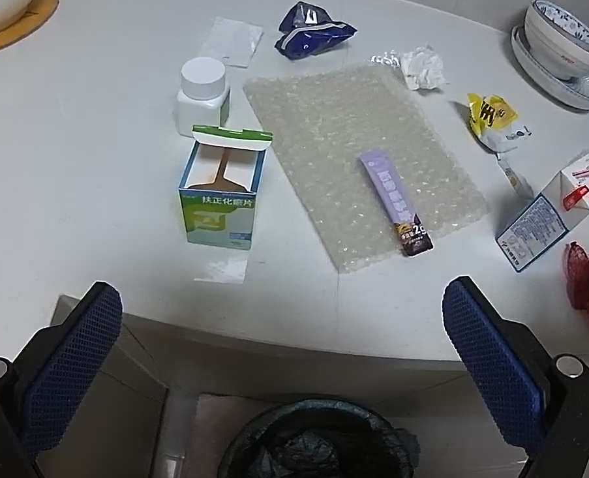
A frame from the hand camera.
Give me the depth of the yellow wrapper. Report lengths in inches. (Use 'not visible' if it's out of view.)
16.1 inches.
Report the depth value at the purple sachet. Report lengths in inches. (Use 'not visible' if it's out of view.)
13.0 inches.
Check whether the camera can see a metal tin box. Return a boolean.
False
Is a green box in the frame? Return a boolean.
True
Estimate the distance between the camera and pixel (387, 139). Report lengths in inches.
14.9 inches.
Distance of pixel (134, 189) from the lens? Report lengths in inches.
12.3 inches.
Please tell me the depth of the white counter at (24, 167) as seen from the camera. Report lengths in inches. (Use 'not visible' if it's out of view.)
11.9 inches.
